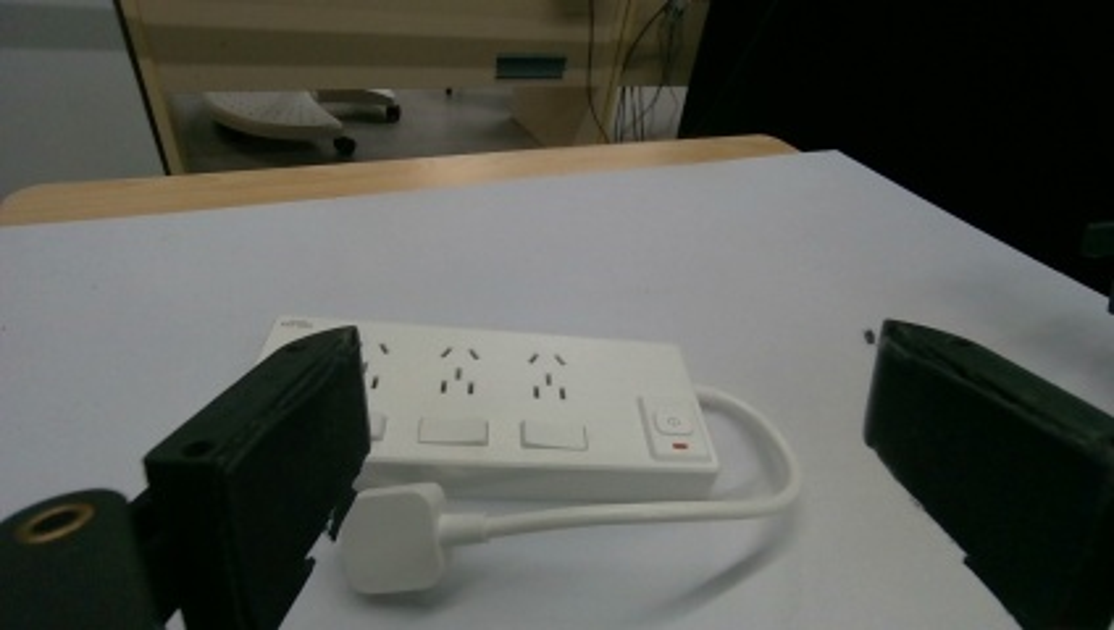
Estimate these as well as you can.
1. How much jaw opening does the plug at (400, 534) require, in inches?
About 1.4 in
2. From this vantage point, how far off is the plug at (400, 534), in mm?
About 203 mm
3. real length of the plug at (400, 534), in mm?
About 52 mm
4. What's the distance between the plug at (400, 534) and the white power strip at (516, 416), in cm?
About 7.6 cm
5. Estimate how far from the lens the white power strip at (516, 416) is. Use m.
About 0.261 m
